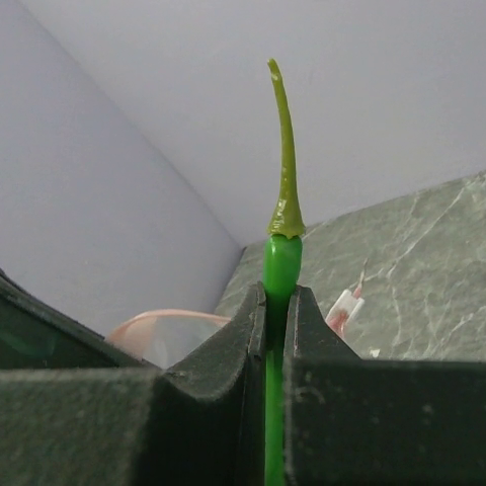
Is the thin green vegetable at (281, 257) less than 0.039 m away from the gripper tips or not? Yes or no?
yes
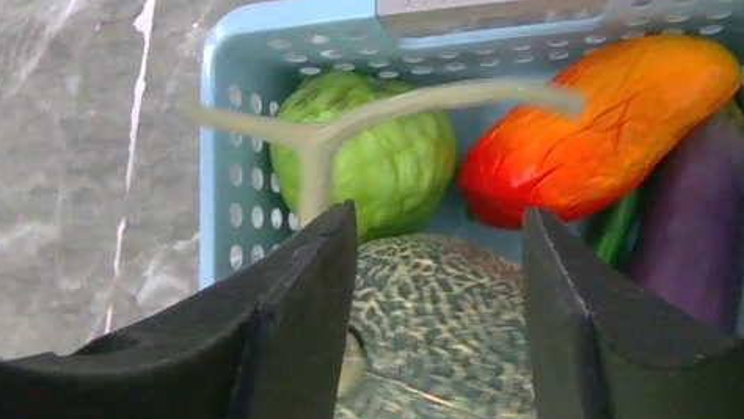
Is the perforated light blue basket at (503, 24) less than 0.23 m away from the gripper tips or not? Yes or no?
yes
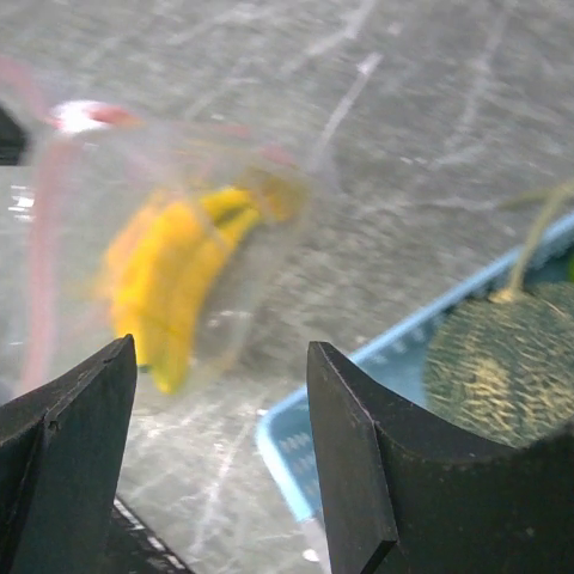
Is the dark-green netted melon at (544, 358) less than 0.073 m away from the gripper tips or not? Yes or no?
no
